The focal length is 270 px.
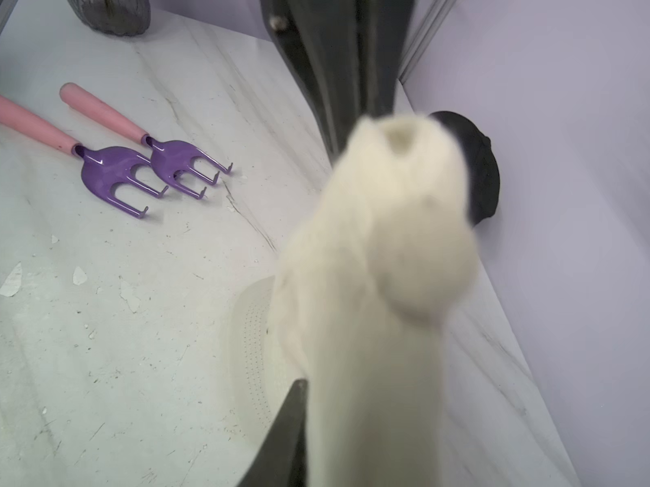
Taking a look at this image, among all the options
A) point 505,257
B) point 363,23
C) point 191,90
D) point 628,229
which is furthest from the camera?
point 505,257

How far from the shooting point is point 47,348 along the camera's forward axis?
249 millimetres

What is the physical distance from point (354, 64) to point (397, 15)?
0.052 feet

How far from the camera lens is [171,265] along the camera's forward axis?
1.027 ft

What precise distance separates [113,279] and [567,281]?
1.959 feet

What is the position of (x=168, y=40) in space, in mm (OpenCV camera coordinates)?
(-266, -323, 469)

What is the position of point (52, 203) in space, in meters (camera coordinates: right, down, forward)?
(-0.288, -0.039, 0.298)

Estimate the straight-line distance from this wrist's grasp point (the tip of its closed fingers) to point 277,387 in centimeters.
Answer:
22.9

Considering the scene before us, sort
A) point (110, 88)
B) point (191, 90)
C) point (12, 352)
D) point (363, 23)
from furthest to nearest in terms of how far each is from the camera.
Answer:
point (191, 90) > point (110, 88) > point (12, 352) > point (363, 23)

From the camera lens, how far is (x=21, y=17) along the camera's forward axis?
0.386 metres

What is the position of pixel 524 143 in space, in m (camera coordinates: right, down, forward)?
(0.347, -0.163, 0.458)

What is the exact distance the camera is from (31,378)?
0.238m

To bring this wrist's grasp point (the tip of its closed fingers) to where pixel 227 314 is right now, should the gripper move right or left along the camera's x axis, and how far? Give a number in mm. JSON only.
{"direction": "left", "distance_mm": 112}

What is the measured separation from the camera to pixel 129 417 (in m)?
0.248

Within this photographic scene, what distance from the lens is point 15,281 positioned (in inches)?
10.26

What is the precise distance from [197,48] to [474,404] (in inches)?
27.09

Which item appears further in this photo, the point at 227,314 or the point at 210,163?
the point at 210,163

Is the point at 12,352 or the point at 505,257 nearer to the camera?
the point at 12,352

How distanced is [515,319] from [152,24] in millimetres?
791

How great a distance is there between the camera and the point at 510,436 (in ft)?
1.204

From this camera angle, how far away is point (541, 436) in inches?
15.11

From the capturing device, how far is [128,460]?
0.776 ft

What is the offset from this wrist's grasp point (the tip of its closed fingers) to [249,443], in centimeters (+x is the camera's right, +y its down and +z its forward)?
(-7.6, 13.0, 17.3)

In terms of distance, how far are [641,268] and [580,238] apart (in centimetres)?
7.2

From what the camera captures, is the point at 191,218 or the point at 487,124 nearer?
the point at 191,218

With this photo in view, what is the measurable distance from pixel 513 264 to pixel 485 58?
38.1cm

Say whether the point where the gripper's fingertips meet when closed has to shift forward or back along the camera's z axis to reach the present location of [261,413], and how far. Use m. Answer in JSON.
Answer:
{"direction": "forward", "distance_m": 0.187}
